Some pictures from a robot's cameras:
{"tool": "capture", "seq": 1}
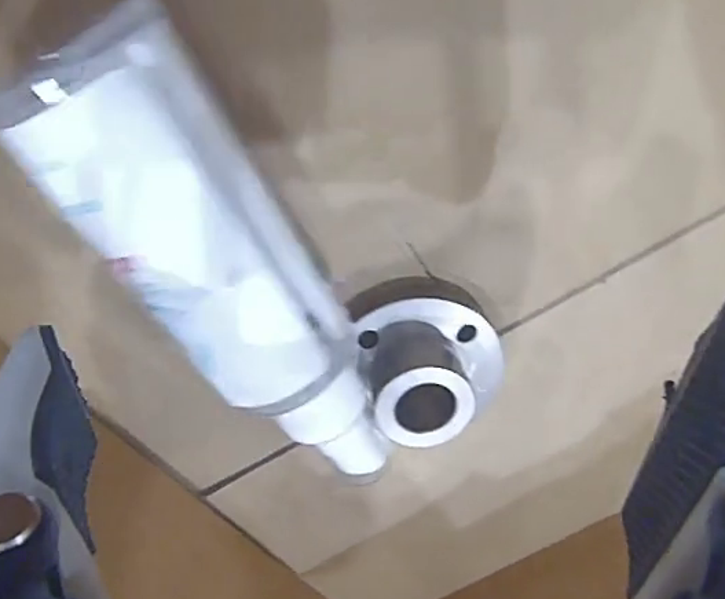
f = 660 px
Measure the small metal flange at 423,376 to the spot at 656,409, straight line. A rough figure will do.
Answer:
Straight line: 11 centimeters.
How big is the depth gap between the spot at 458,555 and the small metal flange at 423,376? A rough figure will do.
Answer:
Roughly 9 centimeters.
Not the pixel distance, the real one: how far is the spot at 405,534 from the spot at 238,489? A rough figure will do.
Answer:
Straight line: 7 centimeters.
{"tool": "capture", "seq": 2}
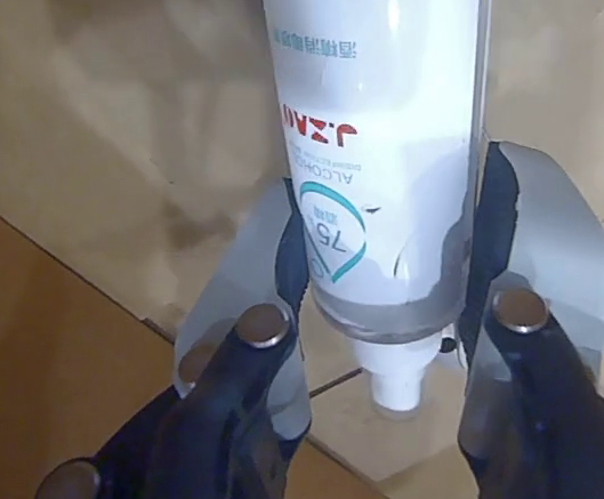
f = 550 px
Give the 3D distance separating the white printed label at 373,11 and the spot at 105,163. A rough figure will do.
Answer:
I get 8 centimeters.
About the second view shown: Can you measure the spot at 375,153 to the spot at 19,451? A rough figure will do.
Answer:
The distance is about 10 centimeters.
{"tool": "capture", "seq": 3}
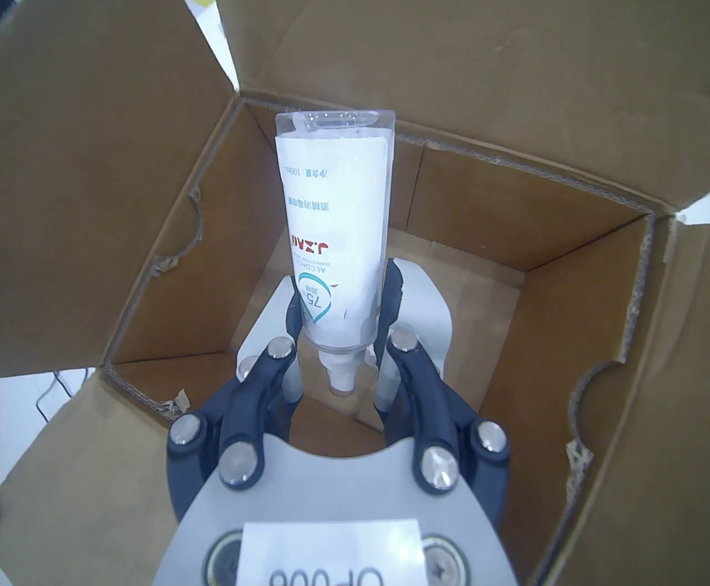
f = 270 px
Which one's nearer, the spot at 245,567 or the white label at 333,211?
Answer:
The spot at 245,567, by the look of it.
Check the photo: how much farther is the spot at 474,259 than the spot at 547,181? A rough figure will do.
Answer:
14 centimeters farther.
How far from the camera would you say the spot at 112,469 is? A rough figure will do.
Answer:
Looks like 14 centimeters.
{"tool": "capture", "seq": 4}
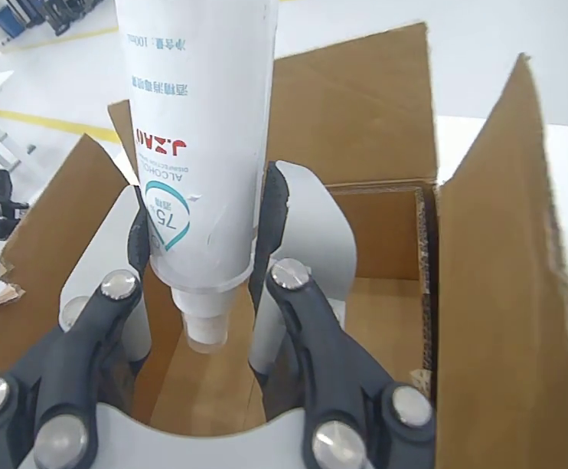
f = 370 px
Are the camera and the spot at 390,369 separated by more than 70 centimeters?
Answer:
No.
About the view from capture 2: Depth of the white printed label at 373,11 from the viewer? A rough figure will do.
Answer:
About 8 centimeters from the camera.
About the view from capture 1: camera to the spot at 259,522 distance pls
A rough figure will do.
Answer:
That's 25 centimeters.
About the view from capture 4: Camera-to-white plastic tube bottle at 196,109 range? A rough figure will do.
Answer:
Close to 9 centimeters.
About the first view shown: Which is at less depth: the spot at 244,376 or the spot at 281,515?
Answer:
That's the spot at 244,376.
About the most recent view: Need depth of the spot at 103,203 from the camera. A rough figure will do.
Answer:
Close to 35 centimeters.
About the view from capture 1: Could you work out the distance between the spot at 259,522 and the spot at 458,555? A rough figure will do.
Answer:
Best guess: 9 centimeters.
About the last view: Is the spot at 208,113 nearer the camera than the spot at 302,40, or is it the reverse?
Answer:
The spot at 208,113, it seems.
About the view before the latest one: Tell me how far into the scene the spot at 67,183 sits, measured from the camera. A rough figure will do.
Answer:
About 12 centimeters.
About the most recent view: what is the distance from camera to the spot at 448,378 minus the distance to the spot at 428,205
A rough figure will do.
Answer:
Just about -8 centimeters.
